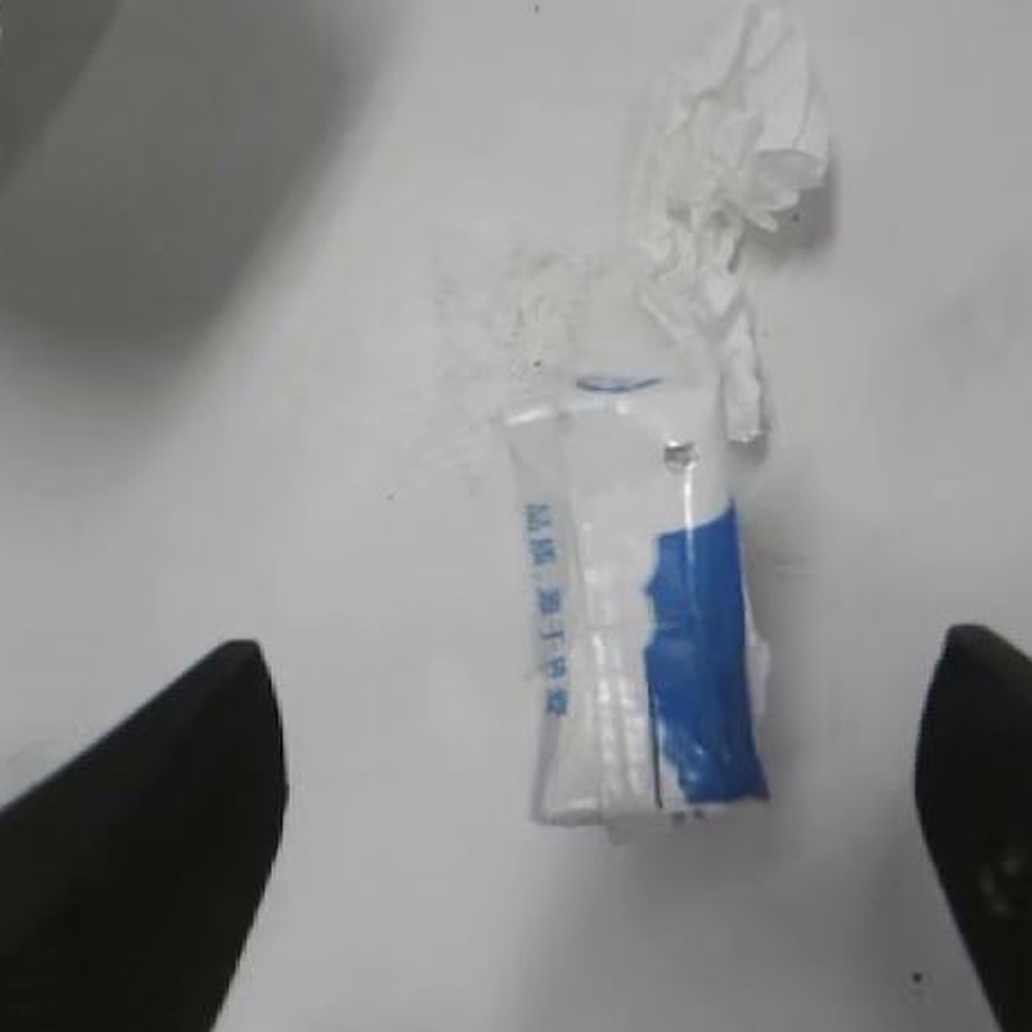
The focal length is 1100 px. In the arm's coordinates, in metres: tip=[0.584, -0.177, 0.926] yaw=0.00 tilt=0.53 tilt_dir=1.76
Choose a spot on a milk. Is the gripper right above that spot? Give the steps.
Milk: pixel (636, 651)
Spot straight below the gripper: (630, 697)
Gap right in the image ≈ 0.000 m
Gap up in the image ≈ 0.007 m
Image right, in the arm's axes = (cos(yaw), sin(yaw)) = (cos(0.00), sin(0.00)) = (1.000, 0.000)
Image up, in the arm's axes = (-sin(yaw), cos(yaw)) = (0.000, 1.000)
Move = gap right · image right + gap up · image up = 0.000 · (1.000, 0.000) + 0.007 · (0.000, 1.000) = (0.000, 0.007) m
Goal = tip + move = (0.584, -0.177) + (0.000, 0.007) = (0.584, -0.170) m
Length of the move = √(0.000² + 0.007²) = 0.007 m
Lined up (within 0.02 m)? 0.007 < 0.02, so yes
